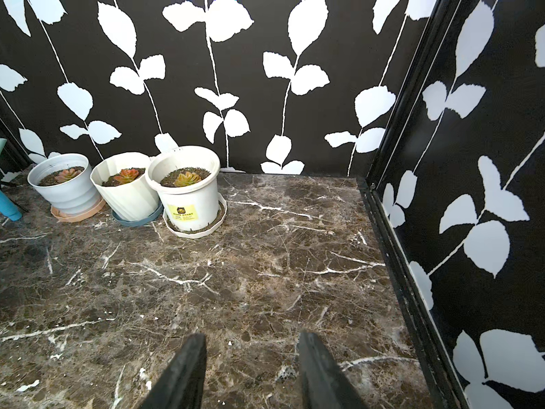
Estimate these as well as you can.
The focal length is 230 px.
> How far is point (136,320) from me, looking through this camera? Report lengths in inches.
15.8 in
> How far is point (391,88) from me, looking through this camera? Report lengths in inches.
24.4 in
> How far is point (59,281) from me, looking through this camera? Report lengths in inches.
17.4 in
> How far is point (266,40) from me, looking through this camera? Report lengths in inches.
21.5 in
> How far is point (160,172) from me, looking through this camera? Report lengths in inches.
21.2 in
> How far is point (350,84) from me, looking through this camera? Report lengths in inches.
24.1 in
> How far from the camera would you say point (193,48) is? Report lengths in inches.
21.7 in
